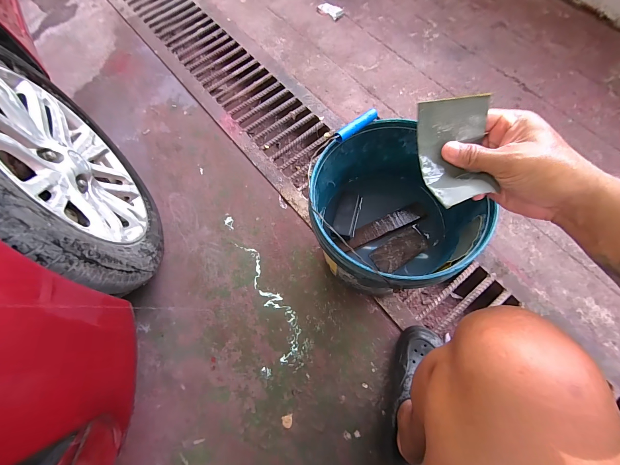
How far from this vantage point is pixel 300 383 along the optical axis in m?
0.684

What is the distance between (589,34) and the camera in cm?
106.9

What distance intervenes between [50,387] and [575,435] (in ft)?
2.377

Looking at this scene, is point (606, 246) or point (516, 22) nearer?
point (606, 246)

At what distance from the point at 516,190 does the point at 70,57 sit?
1.649m

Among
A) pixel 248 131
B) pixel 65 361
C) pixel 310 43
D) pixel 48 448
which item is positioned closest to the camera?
pixel 48 448

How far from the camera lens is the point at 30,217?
40.2 centimetres

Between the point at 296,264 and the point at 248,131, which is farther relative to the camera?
the point at 248,131

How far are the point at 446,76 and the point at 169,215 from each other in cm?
108.4

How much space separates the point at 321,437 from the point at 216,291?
454 millimetres

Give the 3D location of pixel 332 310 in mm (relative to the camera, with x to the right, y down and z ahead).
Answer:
(60, 207, 724)

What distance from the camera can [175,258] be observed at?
818 mm

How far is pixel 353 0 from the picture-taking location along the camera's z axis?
116.9 cm

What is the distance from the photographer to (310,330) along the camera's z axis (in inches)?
28.32

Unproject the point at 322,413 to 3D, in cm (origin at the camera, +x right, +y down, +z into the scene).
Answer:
(2.9, 44.0, 66.2)

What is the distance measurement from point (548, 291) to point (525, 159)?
2.197ft

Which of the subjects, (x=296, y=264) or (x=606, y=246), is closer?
(x=606, y=246)

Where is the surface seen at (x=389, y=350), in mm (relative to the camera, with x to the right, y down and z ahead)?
(199, 295, 683)

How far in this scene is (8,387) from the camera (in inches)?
16.78

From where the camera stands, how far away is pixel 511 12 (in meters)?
1.110

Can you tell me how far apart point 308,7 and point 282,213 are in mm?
956

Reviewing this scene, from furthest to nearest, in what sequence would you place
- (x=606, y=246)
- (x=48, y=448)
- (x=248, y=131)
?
(x=248, y=131)
(x=48, y=448)
(x=606, y=246)

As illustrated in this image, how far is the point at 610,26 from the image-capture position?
1.082 m
